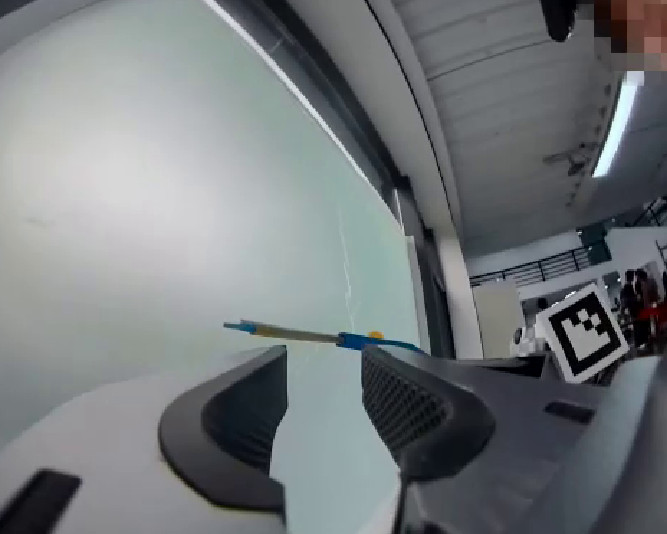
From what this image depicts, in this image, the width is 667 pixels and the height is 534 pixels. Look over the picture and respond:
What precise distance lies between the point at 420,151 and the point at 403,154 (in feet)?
0.425

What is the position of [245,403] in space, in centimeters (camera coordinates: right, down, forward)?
(-3.0, 4.8, 6.6)

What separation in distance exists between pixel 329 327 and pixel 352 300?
5.49 inches

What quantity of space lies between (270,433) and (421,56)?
1768 mm

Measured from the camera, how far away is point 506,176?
1.863 meters

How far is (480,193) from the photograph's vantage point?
2149mm

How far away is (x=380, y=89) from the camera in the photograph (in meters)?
0.987

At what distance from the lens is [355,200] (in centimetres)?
77.3

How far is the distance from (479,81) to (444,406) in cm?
194.5

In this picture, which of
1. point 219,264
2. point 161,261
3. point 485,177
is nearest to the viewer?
point 161,261

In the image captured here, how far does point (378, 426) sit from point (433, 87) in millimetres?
1834

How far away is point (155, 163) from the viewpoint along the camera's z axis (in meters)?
0.209

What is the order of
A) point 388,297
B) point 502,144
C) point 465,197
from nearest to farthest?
1. point 388,297
2. point 502,144
3. point 465,197

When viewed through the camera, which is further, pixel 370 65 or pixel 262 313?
pixel 370 65

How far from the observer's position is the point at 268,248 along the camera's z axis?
36.1cm

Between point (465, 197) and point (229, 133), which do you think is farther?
point (465, 197)

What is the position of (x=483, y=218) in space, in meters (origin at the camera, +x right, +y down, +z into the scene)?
(2.044, -0.621, 2.579)

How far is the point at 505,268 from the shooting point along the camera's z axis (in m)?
3.146

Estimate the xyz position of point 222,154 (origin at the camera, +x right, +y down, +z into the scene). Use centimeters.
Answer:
(-18.5, -18.4, 30.4)

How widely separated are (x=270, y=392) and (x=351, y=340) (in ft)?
0.505

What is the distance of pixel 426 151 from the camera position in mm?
1384

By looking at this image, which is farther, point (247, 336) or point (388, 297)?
point (388, 297)

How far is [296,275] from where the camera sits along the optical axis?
412 mm
